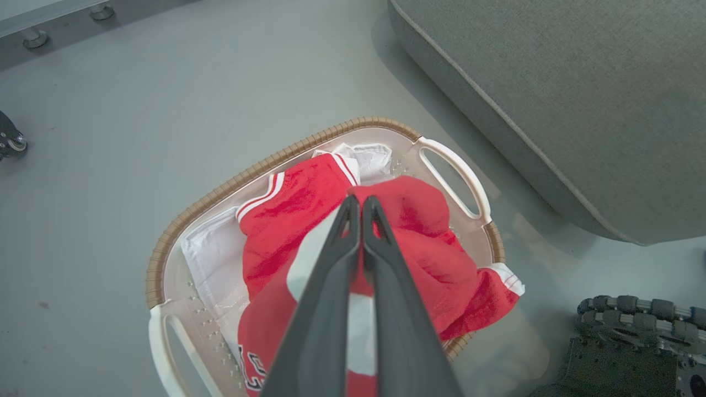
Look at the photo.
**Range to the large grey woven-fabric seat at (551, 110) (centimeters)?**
33.0 cm

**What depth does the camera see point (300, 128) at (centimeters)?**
44.8 cm

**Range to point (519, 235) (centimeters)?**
46.0 cm

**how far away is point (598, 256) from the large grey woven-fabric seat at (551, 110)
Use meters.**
0.335 m

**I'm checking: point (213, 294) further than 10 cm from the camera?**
yep

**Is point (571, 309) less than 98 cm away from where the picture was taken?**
yep

